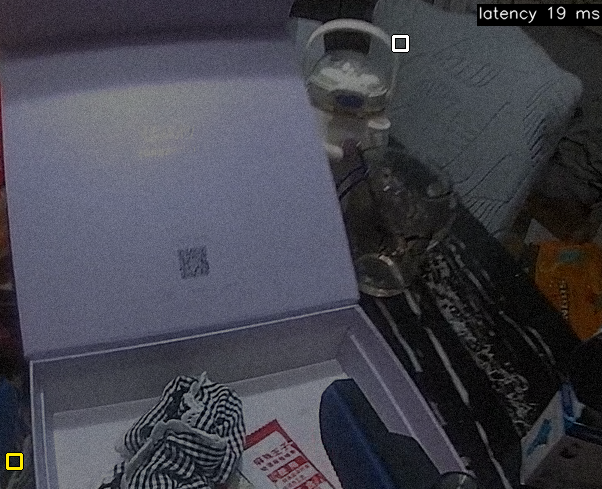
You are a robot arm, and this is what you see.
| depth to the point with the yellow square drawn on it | 26.3 cm |
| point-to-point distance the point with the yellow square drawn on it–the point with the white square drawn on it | 79.2 cm |
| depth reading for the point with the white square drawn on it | 79.7 cm |
